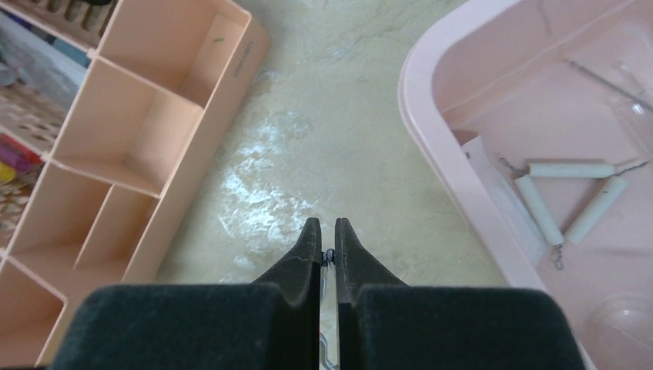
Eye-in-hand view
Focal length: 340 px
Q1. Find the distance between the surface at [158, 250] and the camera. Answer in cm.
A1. 29.8 cm

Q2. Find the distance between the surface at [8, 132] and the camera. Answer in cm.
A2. 24.1 cm

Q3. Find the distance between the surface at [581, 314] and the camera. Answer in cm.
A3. 24.2 cm

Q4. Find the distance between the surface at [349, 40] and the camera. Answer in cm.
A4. 28.1 cm

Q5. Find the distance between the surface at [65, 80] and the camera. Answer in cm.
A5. 28.9 cm

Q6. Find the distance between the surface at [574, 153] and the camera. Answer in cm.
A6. 24.3 cm

